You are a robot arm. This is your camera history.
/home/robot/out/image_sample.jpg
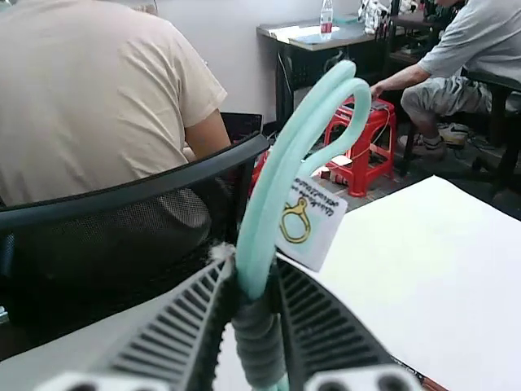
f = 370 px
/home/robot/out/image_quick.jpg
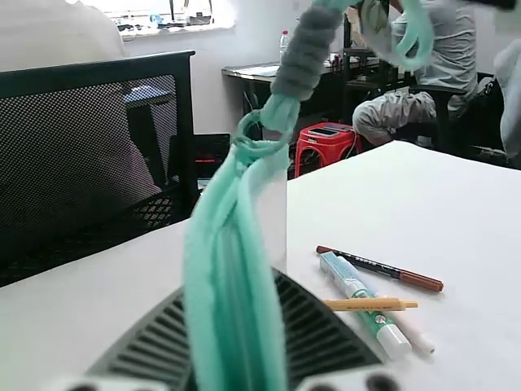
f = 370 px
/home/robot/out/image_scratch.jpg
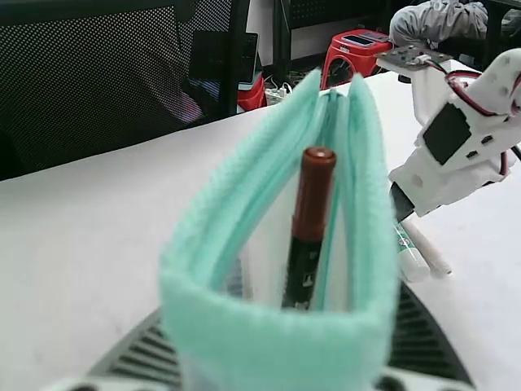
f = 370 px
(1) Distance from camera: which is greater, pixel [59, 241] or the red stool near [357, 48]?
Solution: That's the red stool near [357, 48].
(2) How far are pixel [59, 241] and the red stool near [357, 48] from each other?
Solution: ~198.1 cm
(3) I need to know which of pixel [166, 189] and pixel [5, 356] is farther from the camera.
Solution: Pixel [166, 189] is the farther one.
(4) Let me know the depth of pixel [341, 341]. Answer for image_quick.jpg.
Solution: Roughly 9.3 cm.
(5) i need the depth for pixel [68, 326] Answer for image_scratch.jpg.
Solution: Around 27.3 cm.
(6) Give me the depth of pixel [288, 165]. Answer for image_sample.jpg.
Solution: That's 11.9 cm.
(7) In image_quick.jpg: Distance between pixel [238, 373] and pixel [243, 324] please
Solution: Close to 1.2 cm.
